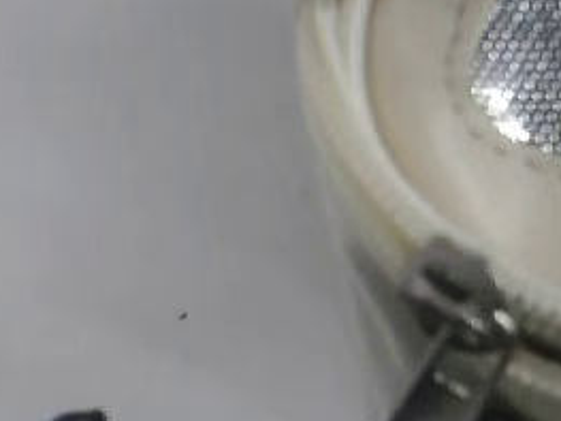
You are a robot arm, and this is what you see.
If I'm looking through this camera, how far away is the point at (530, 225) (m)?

0.092 m

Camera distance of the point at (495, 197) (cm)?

9.3 cm

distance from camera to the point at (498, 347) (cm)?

9.0 cm

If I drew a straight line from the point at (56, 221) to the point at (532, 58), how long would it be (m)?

0.169 m

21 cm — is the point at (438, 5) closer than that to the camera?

yes

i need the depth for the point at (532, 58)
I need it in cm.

10.0 cm

